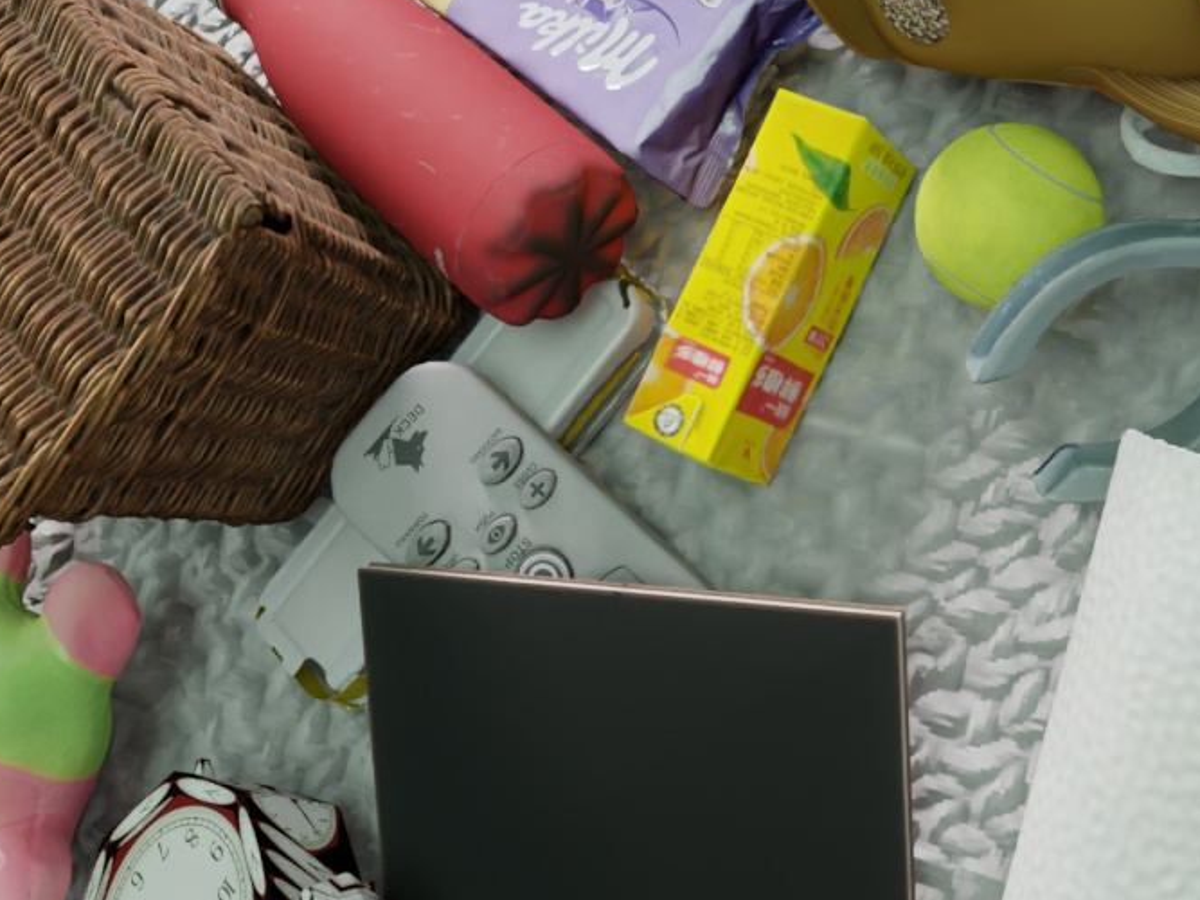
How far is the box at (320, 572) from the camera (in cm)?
65.2
